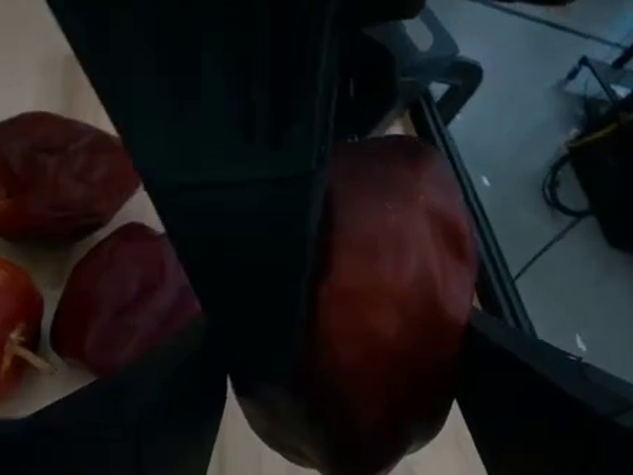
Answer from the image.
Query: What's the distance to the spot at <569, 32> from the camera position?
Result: 310 centimetres.
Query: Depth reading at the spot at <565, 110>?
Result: 246 centimetres.
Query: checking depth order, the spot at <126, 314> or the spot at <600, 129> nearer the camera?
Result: The spot at <126, 314>.
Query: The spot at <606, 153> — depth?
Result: 196 centimetres.
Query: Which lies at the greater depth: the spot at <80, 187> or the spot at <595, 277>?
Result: The spot at <595, 277>.
